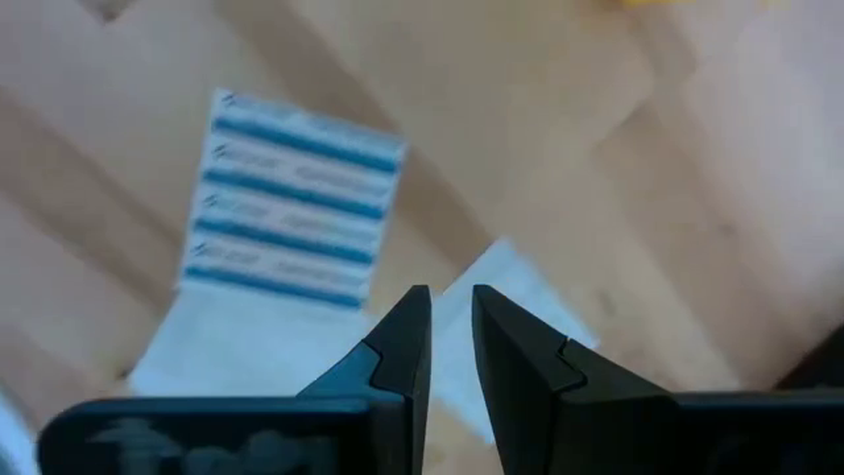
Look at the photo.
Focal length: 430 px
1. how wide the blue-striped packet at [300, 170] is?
Something like 6 cm.
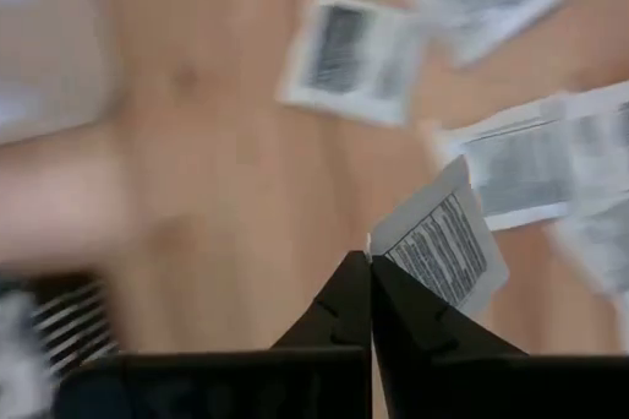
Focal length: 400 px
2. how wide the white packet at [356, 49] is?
Something like 6 cm.
